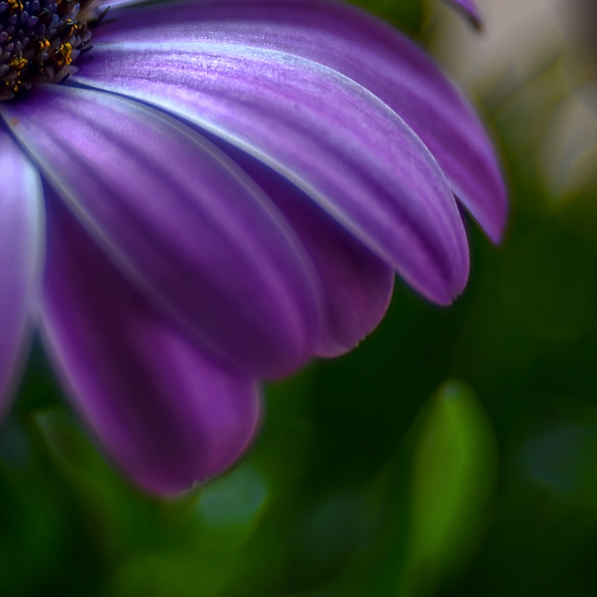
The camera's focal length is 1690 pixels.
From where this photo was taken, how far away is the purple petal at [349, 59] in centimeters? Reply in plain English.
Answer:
It's 9.1 centimetres away.
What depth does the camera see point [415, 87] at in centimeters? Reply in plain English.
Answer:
Roughly 9.1 centimetres from the viewpoint.
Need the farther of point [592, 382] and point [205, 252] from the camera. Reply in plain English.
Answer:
Point [592, 382] is further away.
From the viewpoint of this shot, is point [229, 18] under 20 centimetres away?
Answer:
yes
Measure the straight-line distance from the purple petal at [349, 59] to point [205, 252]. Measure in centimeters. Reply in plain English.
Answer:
1.7 centimetres
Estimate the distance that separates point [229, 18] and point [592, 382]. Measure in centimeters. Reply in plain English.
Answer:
That's roughly 5.3 centimetres.
